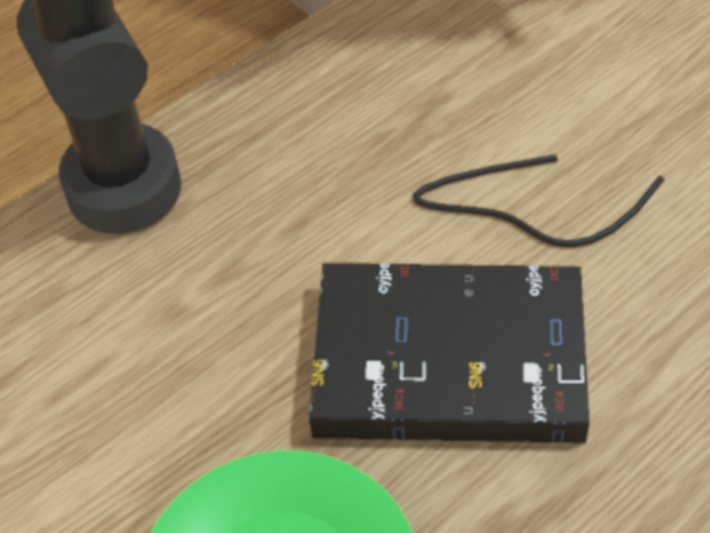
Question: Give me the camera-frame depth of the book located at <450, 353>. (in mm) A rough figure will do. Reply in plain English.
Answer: It's 851 mm away.

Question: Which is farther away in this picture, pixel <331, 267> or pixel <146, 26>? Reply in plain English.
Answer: Pixel <146, 26> is deeper.

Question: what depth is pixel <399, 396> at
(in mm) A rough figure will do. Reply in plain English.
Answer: Roughly 835 mm.

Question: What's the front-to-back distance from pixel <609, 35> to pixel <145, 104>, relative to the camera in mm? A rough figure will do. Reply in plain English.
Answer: Close to 1070 mm.

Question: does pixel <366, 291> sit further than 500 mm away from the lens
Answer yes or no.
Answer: Yes

